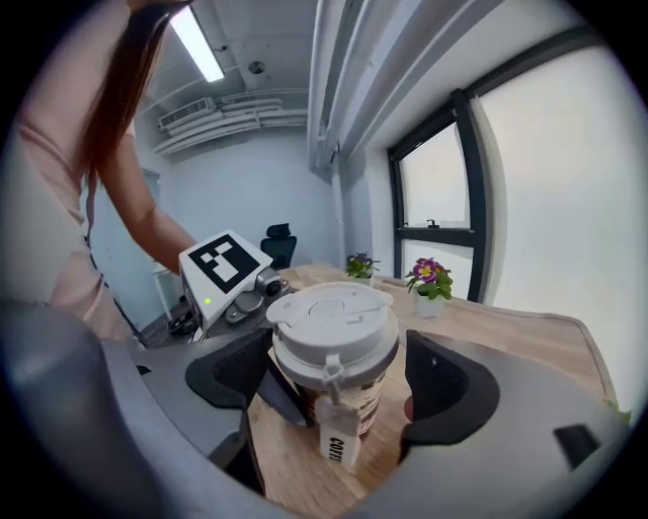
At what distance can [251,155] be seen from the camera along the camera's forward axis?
2072 mm

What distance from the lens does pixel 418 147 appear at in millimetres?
990

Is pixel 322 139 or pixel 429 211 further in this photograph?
pixel 322 139

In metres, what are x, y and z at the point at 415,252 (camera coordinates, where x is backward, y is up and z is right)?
(-1.334, 0.049, 0.802)

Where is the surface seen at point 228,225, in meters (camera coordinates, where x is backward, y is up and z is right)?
(-2.217, 0.537, -1.685)

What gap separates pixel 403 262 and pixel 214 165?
127.37 inches

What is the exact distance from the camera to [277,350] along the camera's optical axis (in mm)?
104

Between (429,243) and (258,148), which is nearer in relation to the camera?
(429,243)

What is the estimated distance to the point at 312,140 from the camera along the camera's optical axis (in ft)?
4.735

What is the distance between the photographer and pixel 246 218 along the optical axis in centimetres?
224.6

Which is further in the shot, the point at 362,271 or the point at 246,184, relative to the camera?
the point at 246,184

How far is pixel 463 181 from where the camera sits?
2.339 feet

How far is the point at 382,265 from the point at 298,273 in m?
0.993

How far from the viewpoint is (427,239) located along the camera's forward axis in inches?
43.81

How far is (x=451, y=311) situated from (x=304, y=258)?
2.287 meters

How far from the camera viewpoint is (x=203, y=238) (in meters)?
2.177

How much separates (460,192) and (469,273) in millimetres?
522

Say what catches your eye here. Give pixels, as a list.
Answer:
- paper tag (337, 431)
- white lid (333, 318)
